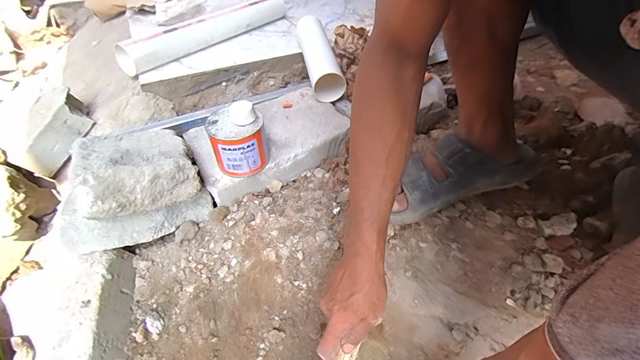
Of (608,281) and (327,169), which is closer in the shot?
(608,281)

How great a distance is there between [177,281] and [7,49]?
143.5cm

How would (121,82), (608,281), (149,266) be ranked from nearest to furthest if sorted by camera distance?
(608,281), (149,266), (121,82)

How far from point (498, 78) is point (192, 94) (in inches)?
26.70

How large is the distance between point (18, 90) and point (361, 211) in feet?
4.791

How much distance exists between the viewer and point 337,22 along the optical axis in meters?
1.075

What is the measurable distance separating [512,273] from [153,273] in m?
0.560

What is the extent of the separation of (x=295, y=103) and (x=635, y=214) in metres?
0.607

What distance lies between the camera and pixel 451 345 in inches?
17.22

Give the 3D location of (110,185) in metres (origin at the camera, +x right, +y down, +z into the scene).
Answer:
(-0.291, 0.008, 0.434)

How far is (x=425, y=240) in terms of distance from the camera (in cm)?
47.6

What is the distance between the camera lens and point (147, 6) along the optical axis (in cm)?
111.9

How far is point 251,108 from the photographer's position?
1.753 feet

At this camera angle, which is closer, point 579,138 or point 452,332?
point 452,332

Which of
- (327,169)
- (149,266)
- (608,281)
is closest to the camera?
(608,281)

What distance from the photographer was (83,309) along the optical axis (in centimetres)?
45.6

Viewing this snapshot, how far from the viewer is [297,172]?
645mm

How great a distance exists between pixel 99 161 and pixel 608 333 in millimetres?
571

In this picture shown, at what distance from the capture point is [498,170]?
46.9 cm

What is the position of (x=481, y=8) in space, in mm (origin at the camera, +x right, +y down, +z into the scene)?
(185, -197, 358)

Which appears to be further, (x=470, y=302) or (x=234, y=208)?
(x=234, y=208)

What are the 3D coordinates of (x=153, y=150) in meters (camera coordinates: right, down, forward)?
(-0.277, -0.050, 0.521)

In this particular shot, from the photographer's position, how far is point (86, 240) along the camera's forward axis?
494mm
